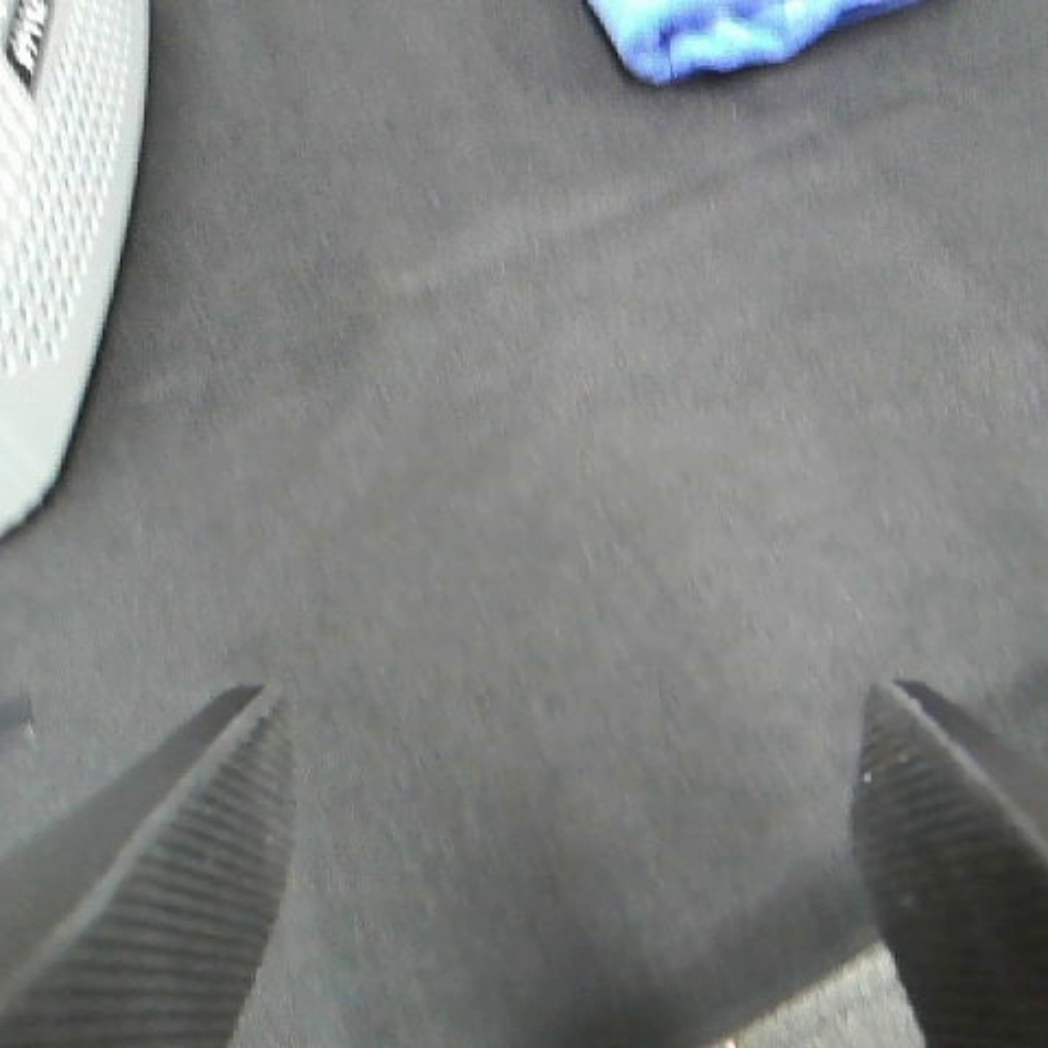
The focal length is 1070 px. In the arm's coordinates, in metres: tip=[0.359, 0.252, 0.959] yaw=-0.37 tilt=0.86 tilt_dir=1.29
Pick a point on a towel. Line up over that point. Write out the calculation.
Towel: pixel (667, 42)
Going straight down, the gripper lands at: (633, 948)
Error right in the image ≈ 0.024 m
Error up in the image ≈ 0.363 m
Image right, in the arm's axes = (cos(yaw), sin(yaw)) = (cos(-0.37), sin(-0.37)) = (0.932, -0.362)
Image up, in the arm's axes = (-sin(yaw), cos(yaw)) = (0.362, 0.932)
Move = error right · image right + error up · image up = 0.024 · (0.932, -0.362) + 0.363 · (0.362, 0.932) = (0.154, 0.330) m
Target = tip + move = (0.359, 0.252) + (0.154, 0.330) = (0.513, 0.582) m
Distance to move = √(0.154² + 0.330²) = 0.364 m
Lined up before the move (within 0.02 m)? 0.364 ≥ 0.02, so no
